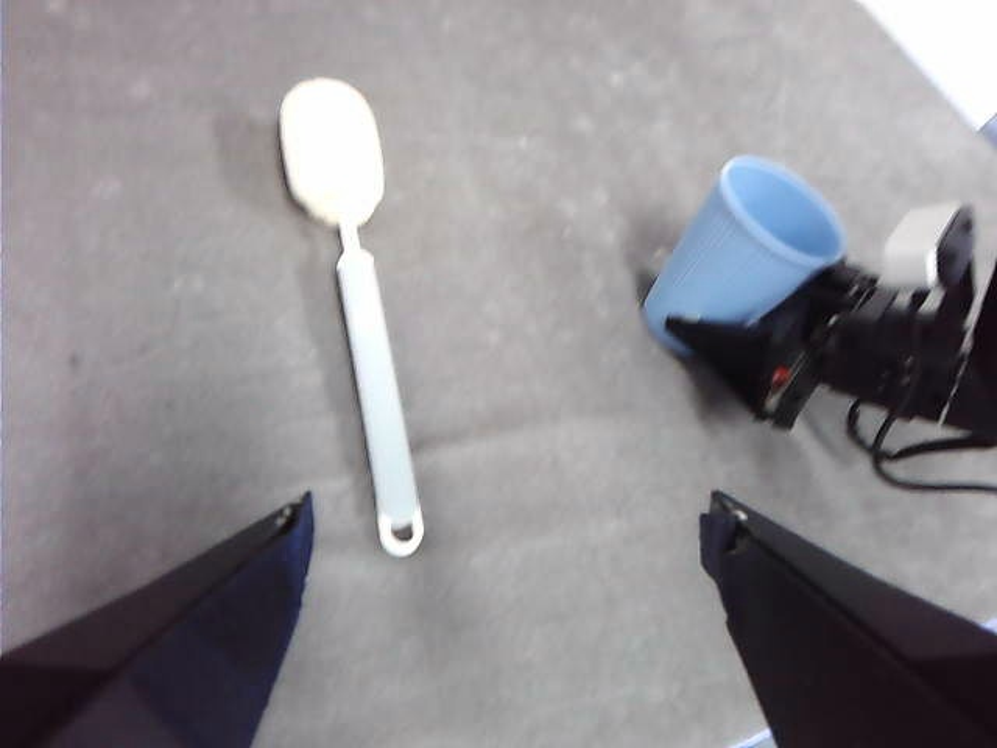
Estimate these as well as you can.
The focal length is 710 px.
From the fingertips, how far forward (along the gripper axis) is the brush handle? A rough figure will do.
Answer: 183 millimetres
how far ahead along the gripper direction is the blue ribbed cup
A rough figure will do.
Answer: 251 millimetres
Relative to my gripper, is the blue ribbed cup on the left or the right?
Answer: right
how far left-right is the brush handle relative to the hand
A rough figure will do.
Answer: left 56 millimetres
